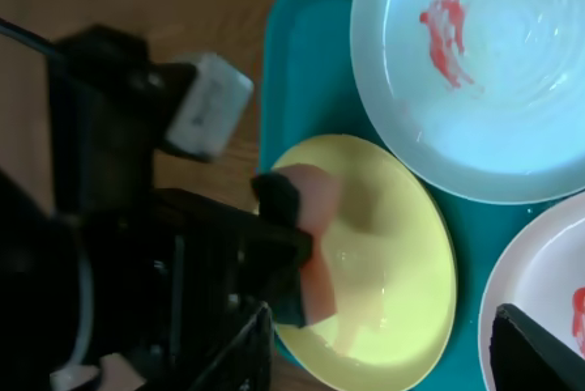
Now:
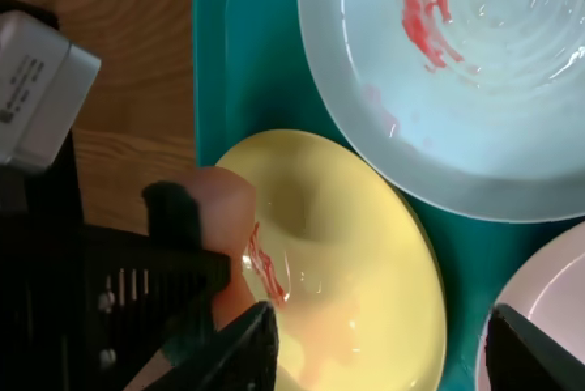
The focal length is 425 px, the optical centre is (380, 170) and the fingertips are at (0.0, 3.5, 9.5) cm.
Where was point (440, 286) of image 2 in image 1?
[454, 268]
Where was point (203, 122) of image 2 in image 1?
[267, 130]
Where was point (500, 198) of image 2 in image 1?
[501, 187]
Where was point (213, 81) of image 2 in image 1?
[276, 97]
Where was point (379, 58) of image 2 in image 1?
[410, 80]
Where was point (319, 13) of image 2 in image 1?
[365, 44]
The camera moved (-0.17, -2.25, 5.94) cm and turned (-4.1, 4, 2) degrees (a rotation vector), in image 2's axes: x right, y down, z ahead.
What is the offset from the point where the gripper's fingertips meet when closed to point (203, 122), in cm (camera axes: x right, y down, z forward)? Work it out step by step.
In image 1: (267, 130)
Lens distortion: small
With the camera's turn undone = (267, 130) rotated by (4.1, -4, -2) degrees = (231, 102)
Disparity in x = 231 - 203 = 28 px
Pixels from centre = 231 - 380 = -149 px
Depth = (focal length · move right - pixels from centre · move ahead) / disparity = (425 · (-0.17) - (-149) · 5.94) / 28 = (-72.25 - (-885.06)) / 28 = 812.81 / 28 = 29.0 cm
Right of the camera = (x - centre x) · depth / focal length = (203 - 380) · 29.0 / 425 = -12.1 cm
Down from the camera = (y - centre y) · depth / focal length = (122 - 170) · 29.0 / 425 = -3.3 cm
Offset = (right, down, depth) - fingertips = (-12.1, -3.3, 29.0) - (0.0, 3.5, 9.5) = (-12.1, -6.8, 19.5) cm
Between the fingers? no
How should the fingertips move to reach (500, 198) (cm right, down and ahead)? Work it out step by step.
In image 1: (501, 187)
Lens distortion: small
With the camera's turn undone = (501, 187) rotated by (4.1, -4, -2) degrees = (469, 153)
Disparity in y = 153 - 198 = -45 px
Pixels from centre = 153 - 170 = -17 px
Depth = (focal length · move down - pixels from centre · move ahead) / disparity = (425 · (-2.25) - (-17) · 5.94) / (-45) = (-956.25 - (-100.98)) / (-45) = -855.27 / (-45) = 19.0 cm
Right of the camera = (x - centre x) · depth / focal length = (500 - 380) · 19.0 / 425 = 5.4 cm
Down from the camera = (y - centre y) · depth / focal length = (198 - 170) · 19.0 / 425 = 1.3 cm
Offset = (right, down, depth) - fingertips = (5.4, 1.3, 19.0) - (0.0, 3.5, 9.5) = (5.4, -2.2, 9.5) cm
Between the fingers? no
